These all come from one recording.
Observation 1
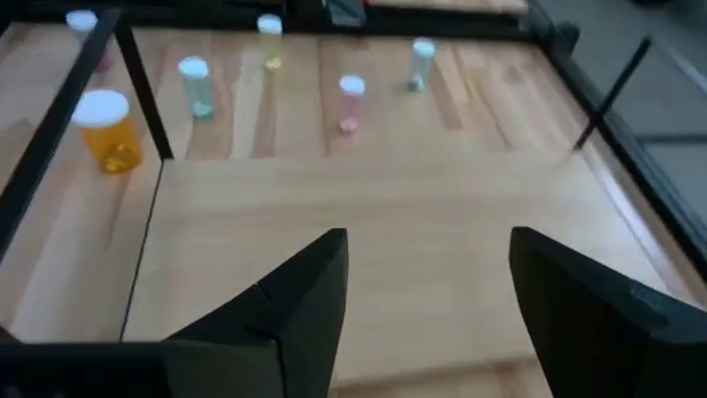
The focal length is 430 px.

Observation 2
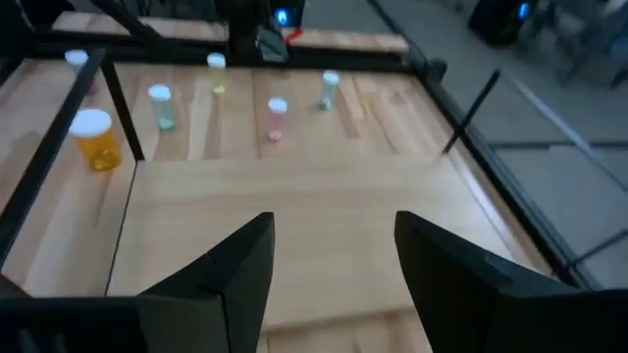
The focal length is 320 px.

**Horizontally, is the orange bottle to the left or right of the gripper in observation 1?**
left

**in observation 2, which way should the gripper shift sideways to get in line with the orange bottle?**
left

